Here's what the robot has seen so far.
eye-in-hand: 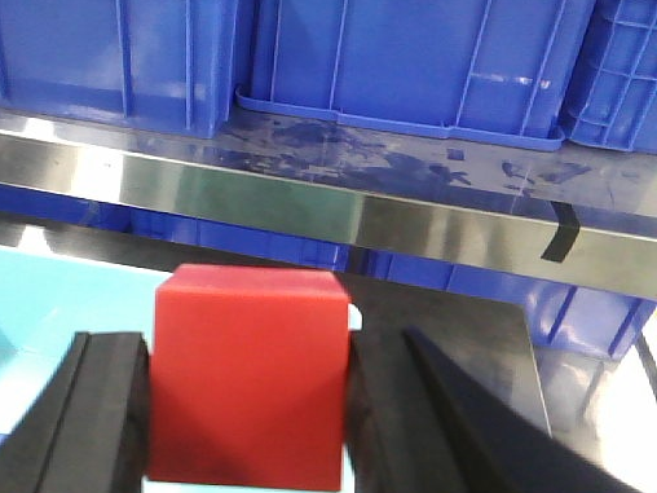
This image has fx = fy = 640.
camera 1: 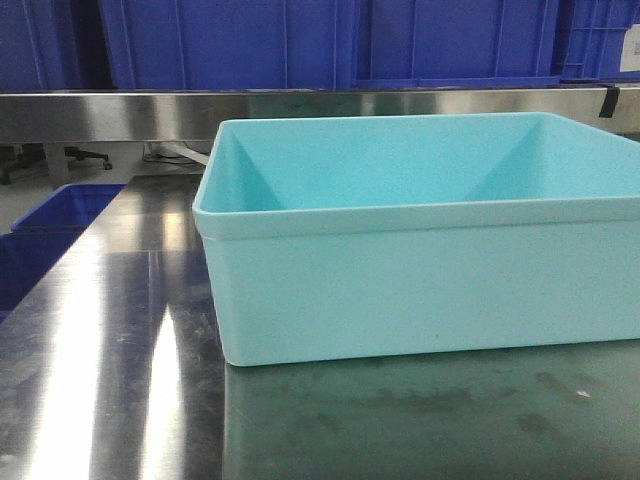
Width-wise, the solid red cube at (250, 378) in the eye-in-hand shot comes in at 3.3 centimetres.
